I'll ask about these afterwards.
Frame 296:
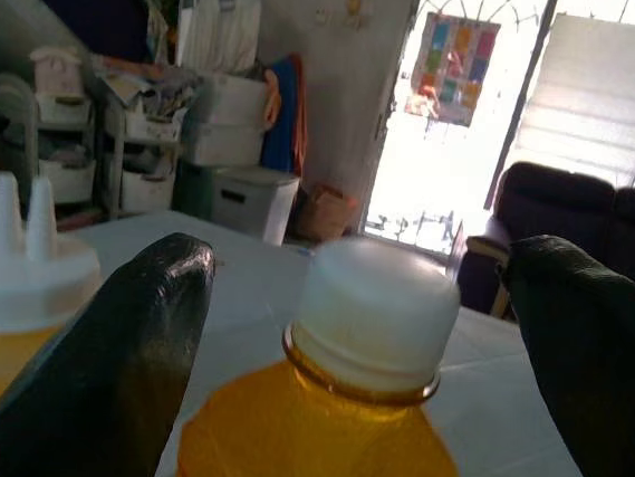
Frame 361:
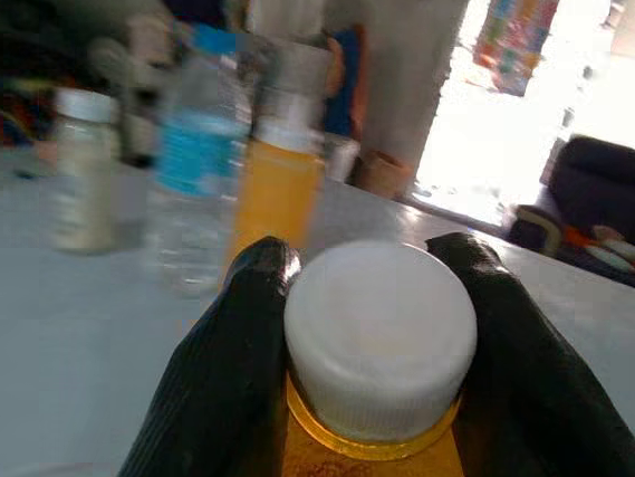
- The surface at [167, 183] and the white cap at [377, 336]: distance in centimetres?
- 28.2 centimeters
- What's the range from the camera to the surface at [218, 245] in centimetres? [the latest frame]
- 35.0 centimeters
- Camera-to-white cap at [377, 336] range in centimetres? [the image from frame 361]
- 6.3 centimeters
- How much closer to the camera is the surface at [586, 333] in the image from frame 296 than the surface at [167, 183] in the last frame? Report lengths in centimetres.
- 24.3 centimeters
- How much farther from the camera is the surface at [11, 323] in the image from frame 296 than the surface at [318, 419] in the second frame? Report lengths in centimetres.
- 4.4 centimeters
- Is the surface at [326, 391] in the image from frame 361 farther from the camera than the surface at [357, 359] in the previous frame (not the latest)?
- no
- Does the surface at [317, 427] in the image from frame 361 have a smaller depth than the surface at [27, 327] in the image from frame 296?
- yes
